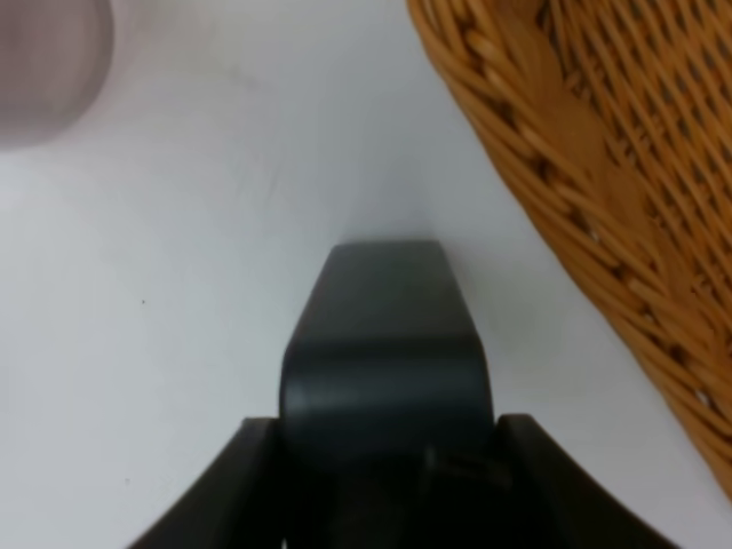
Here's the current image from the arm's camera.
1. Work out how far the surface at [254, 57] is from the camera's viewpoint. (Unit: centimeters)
Close to 19.6 cm.
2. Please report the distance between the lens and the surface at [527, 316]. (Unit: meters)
I'd say 0.228 m.
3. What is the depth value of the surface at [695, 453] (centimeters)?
Depth: 25.1 cm.
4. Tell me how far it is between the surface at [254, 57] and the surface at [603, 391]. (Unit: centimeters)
approx 15.8 cm
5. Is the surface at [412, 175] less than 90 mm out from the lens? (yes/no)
No.
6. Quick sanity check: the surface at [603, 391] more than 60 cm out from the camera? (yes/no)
No.
